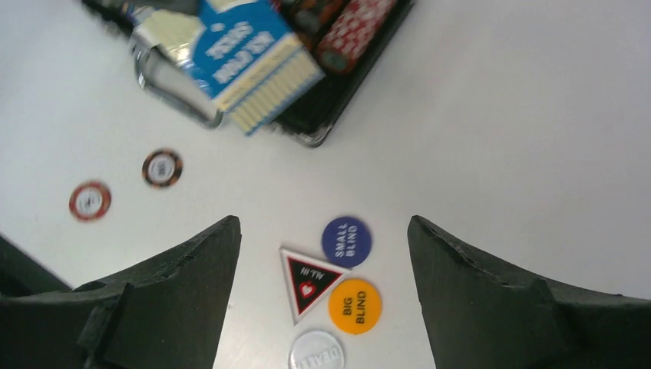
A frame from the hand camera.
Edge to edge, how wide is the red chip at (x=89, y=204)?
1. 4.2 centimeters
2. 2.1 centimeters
1.
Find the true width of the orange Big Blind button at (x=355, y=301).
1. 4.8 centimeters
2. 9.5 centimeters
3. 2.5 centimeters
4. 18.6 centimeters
1.
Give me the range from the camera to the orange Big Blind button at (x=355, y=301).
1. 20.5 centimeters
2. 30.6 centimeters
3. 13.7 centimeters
2.
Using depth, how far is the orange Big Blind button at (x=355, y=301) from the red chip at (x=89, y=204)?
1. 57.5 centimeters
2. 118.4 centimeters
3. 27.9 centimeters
3.
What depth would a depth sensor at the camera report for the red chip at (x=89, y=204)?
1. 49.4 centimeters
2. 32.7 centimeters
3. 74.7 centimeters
2.
